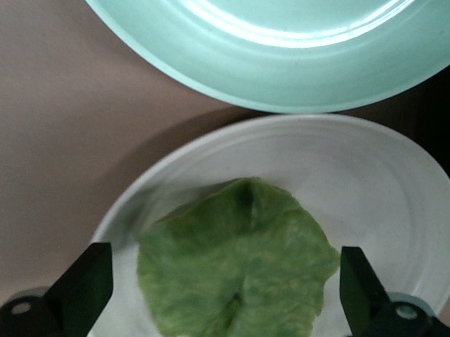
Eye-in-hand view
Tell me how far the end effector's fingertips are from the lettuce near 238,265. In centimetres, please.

3.8 cm

